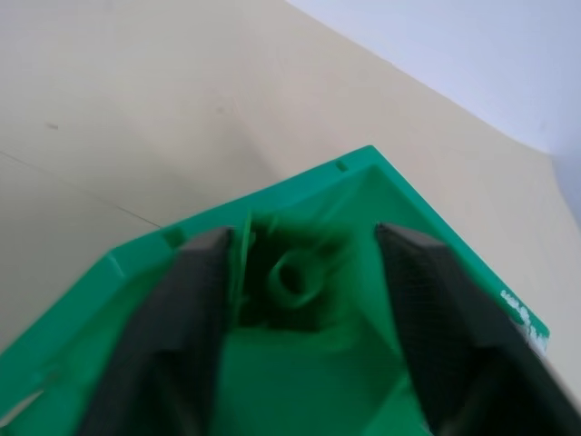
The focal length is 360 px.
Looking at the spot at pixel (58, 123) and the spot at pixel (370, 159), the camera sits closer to the spot at pixel (370, 159).
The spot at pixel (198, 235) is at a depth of 9 cm.
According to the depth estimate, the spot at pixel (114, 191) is 20 cm from the camera.
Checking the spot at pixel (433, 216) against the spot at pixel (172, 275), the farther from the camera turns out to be the spot at pixel (433, 216).
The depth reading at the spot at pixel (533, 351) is 7 cm.
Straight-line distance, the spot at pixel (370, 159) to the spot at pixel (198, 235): 10 cm.
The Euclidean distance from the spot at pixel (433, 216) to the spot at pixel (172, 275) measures 13 cm.
